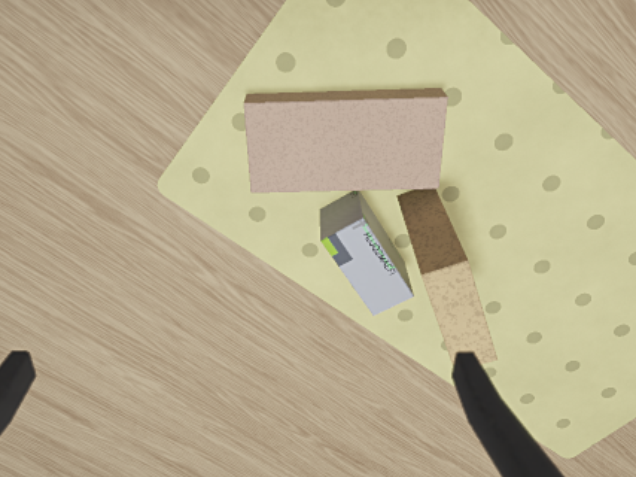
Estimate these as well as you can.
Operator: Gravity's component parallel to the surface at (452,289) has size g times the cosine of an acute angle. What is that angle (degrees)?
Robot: 90 deg
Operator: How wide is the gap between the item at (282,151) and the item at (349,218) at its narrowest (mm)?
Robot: 9 mm
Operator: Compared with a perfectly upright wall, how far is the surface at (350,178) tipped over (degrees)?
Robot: 90 deg
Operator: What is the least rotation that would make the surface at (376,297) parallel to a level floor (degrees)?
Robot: 0 deg
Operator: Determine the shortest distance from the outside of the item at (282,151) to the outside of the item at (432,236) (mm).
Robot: 6 mm
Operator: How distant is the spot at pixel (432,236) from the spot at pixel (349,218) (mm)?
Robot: 65 mm
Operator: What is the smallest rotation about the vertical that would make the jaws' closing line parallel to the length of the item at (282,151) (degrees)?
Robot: 3 deg
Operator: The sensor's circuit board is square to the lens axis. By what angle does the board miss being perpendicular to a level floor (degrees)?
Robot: 60 deg
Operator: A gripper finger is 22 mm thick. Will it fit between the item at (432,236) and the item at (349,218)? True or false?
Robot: false
